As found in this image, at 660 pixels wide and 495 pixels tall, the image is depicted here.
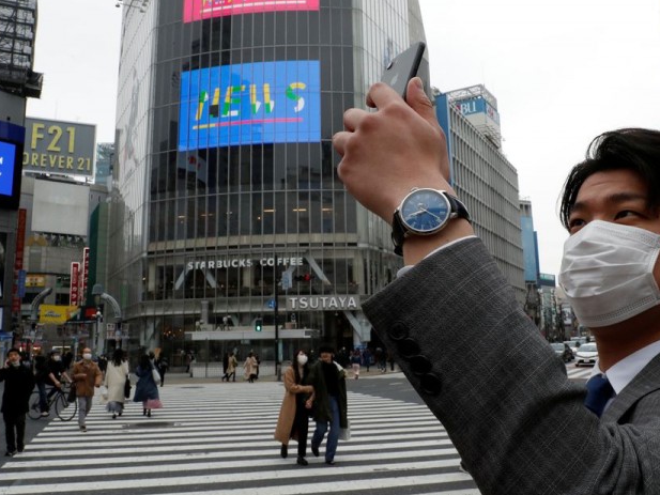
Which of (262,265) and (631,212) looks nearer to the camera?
(631,212)

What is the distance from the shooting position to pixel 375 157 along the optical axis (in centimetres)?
104

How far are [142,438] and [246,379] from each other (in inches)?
866

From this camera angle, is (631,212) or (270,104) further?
(270,104)

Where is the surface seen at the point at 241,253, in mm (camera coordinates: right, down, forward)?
(-7393, 531, 49846)

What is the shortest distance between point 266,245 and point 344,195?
26.3ft

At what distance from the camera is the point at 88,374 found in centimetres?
1499

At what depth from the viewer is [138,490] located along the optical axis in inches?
312

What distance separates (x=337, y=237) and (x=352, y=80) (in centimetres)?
1428

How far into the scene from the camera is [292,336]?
142ft

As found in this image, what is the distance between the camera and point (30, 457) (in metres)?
10.8

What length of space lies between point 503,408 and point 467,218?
33 centimetres

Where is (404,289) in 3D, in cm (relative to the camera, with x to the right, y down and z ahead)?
(12, 7, 95)

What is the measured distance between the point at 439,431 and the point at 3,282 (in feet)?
168

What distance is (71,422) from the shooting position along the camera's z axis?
15.9 metres

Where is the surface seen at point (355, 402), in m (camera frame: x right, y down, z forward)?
(0.87, 5.15, 19.60)

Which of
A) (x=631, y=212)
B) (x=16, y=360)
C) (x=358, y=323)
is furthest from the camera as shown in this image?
(x=358, y=323)

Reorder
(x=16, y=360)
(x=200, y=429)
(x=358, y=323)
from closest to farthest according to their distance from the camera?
1. (x=16, y=360)
2. (x=200, y=429)
3. (x=358, y=323)

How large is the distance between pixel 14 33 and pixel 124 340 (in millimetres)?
34582

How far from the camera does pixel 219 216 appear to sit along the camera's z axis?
51.0 m

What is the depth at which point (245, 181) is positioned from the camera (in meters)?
50.9

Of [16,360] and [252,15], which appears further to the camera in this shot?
[252,15]

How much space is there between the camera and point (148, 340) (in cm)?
5055
